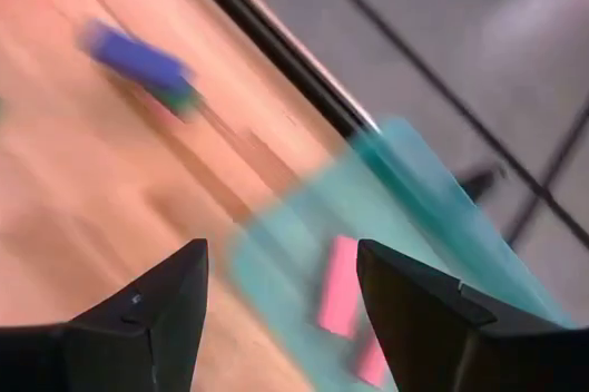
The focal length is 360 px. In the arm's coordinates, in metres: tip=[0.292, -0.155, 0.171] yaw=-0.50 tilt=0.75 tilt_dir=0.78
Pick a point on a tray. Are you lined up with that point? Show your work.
Tray: at (293, 250)
Spot straight below the gripper: (210, 295)
Gap right in the picture ≈ 0.068 m
Gap up in the picture ≈ 0.038 m
Picture right, in the arm's axes = (cos(yaw), sin(yaw)) = (cos(-0.50), sin(-0.50)) = (0.878, -0.479)
Picture up, in the arm's axes = (-sin(yaw), cos(yaw)) = (0.479, 0.878)
Move = gap right × picture right + gap up × picture up = 0.068 × (0.878, -0.479) + 0.038 × (0.479, 0.878) = (0.078, 0.001) m
Target = tip + move = (0.292, -0.155) + (0.078, 0.001) = (0.370, -0.154) m
Length of the move = √(0.078² + 0.001²) = 0.078 m
Lined up (within 0.02 m)? 0.078 ≥ 0.02, so no
